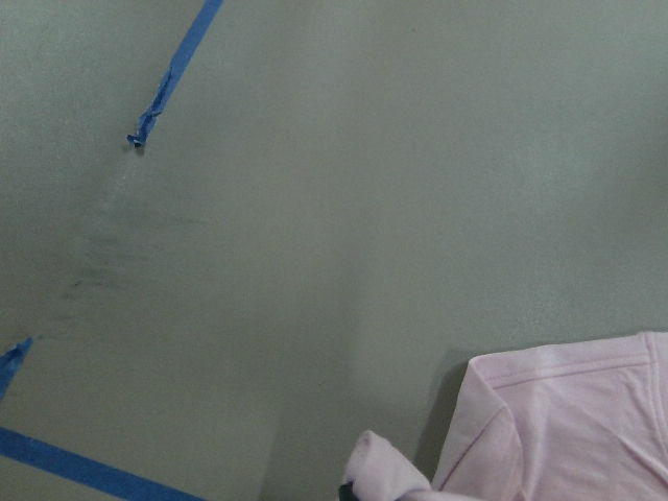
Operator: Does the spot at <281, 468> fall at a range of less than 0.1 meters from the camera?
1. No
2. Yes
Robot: 1. No
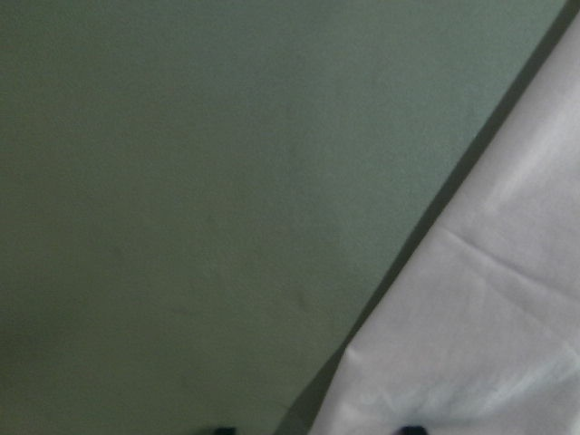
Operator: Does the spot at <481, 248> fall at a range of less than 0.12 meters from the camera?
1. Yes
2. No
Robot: 2. No
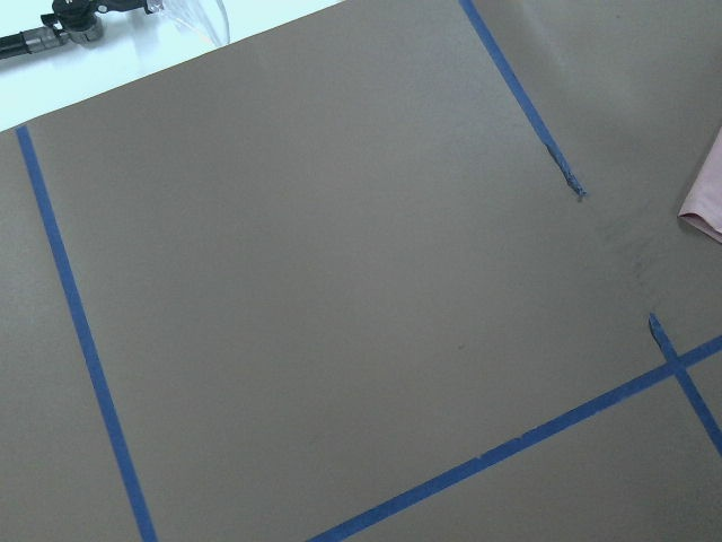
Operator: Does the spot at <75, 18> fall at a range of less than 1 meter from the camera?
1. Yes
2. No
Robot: 1. Yes
